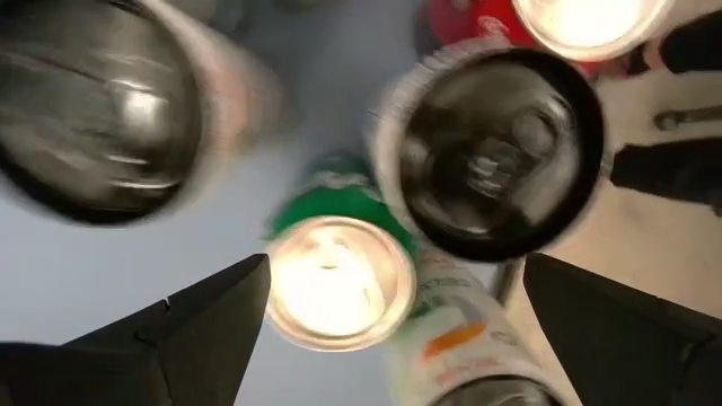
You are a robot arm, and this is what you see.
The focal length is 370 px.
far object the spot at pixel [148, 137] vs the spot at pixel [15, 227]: spot at pixel [15, 227]
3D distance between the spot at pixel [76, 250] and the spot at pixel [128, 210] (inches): 8.9
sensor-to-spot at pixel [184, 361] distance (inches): 2.6
